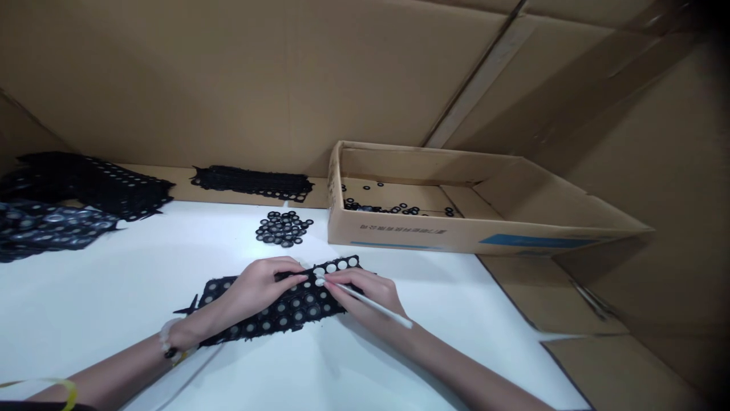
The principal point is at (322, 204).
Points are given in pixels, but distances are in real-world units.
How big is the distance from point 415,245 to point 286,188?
0.363m

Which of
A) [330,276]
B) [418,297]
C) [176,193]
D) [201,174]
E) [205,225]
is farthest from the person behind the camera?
[201,174]

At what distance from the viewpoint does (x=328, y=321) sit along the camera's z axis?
0.874ft

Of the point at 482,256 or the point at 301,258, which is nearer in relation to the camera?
the point at 301,258

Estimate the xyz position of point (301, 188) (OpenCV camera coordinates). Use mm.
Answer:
(-59, -60, 510)

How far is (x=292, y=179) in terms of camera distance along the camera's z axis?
540 millimetres

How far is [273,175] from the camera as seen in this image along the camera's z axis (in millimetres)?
548

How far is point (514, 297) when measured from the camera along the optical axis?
0.316 m

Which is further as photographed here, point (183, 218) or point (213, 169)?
point (213, 169)

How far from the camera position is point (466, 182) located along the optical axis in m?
0.553

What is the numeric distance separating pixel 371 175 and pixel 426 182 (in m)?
0.182

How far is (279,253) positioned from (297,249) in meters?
0.036

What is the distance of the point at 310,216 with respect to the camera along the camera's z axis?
43.6cm

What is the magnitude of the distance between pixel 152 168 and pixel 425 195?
2.525 ft

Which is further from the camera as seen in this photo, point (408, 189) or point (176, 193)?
point (408, 189)

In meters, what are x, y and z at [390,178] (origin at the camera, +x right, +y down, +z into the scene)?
(0.206, -0.101, 0.537)

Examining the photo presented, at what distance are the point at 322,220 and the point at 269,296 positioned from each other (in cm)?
23.7

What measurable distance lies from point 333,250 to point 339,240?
0.117 ft

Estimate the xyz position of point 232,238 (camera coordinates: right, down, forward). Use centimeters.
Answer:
(-18.2, 9.2, 36.4)

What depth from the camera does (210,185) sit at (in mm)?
480

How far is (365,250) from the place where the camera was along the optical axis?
370 millimetres

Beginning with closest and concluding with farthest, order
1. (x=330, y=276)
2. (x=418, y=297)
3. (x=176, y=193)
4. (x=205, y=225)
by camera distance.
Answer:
(x=330, y=276) < (x=418, y=297) < (x=205, y=225) < (x=176, y=193)

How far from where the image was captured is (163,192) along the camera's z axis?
428 mm
